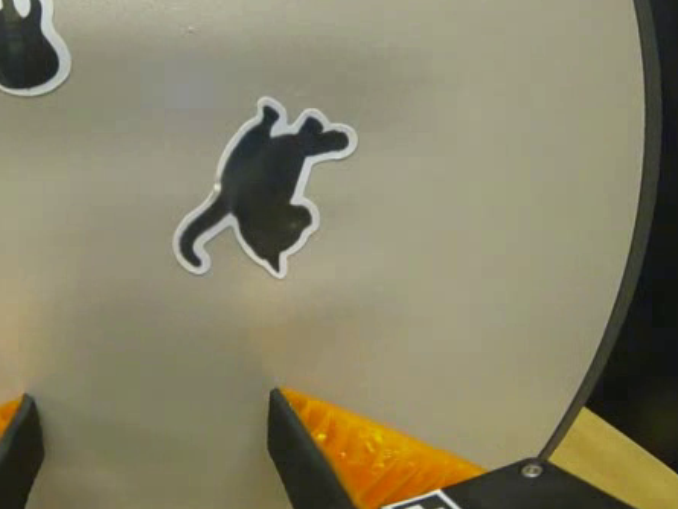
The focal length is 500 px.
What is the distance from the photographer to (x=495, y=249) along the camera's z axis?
0.641 ft

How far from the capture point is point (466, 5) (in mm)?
154

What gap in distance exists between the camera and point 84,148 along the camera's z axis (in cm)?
12.1

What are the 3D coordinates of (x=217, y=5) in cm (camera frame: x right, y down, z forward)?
(-3.0, -8.1, 12.0)

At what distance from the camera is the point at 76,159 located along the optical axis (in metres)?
0.121

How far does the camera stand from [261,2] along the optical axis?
12.5 cm

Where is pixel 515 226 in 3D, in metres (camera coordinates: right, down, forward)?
(0.076, -0.010, 0.196)

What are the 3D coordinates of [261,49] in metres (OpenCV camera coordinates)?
(-0.020, -0.068, 0.130)

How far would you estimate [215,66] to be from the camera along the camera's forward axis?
0.127 meters

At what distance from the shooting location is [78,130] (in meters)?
0.118

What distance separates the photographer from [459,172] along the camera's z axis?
0.571 feet

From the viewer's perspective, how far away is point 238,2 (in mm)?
122
